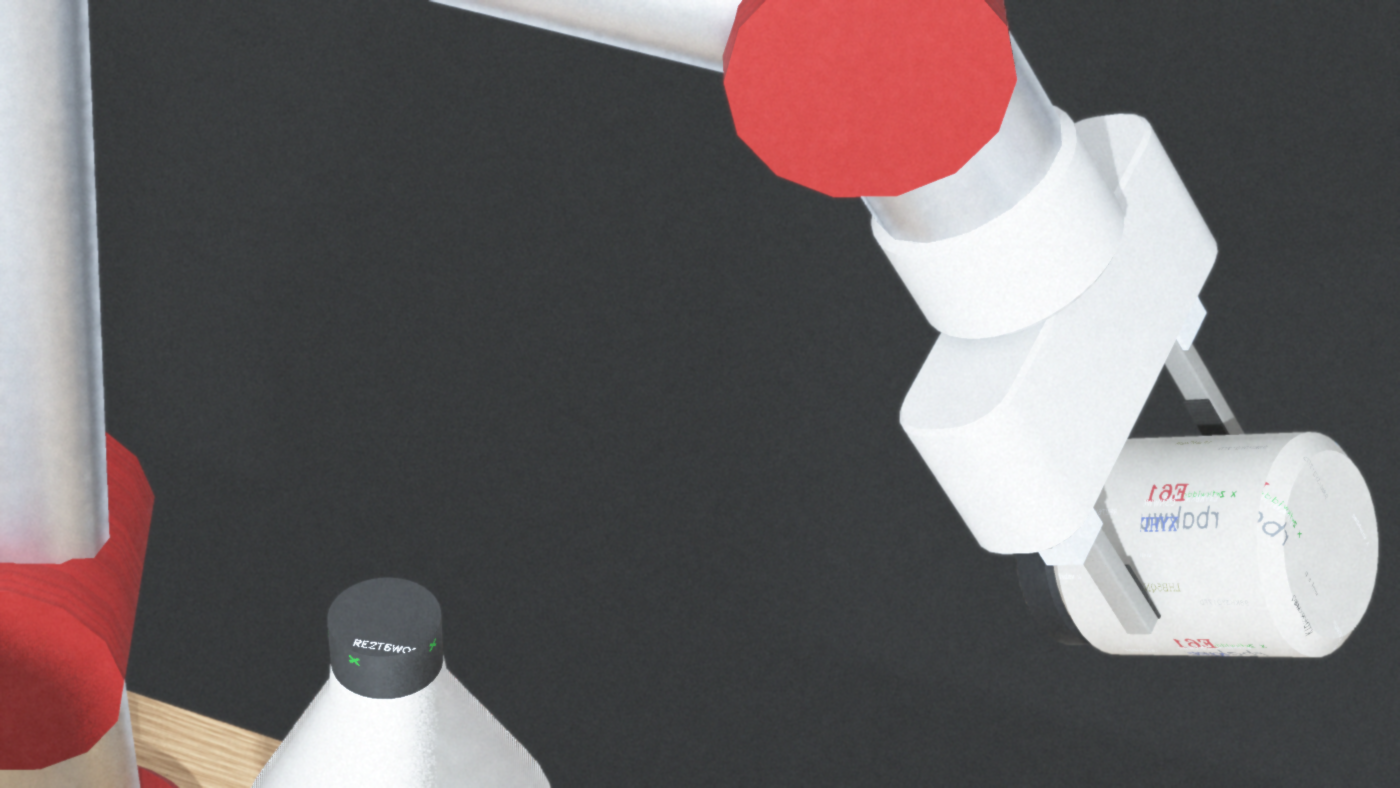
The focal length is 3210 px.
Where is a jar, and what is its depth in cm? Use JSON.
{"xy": [1223, 549], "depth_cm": 101.0}
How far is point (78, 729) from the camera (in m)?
1.040
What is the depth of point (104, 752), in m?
1.085
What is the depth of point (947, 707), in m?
2.106
